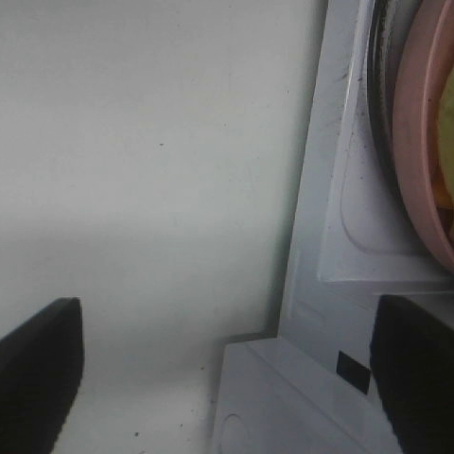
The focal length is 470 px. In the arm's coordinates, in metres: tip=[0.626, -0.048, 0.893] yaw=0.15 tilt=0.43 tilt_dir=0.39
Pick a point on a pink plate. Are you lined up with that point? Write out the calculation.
Pink plate: pixel (442, 24)
Spot straight below the gripper: (111, 201)
Offset right in the picture: about 0.137 m
Offset up in the picture: about 0.086 m
Picture right, in the arm's axes = (cos(yaw), sin(yaw)) = (cos(0.15), sin(0.15)) = (0.989, 0.149)
Picture up, in the arm's axes = (-sin(yaw), cos(yaw)) = (-0.149, 0.989)
Move = offset right * picture right + offset up * picture up = 0.137 * (0.989, 0.149) + 0.086 * (-0.149, 0.989) = (0.123, 0.105) m
New position = tip + move = (0.626, -0.048) + (0.123, 0.105) = (0.749, 0.057) m
Distance to move = sqrt(0.123^2 + 0.105^2) = 0.162 m
Lined up (within 0.02 m)? 0.162 >= 0.02, so no
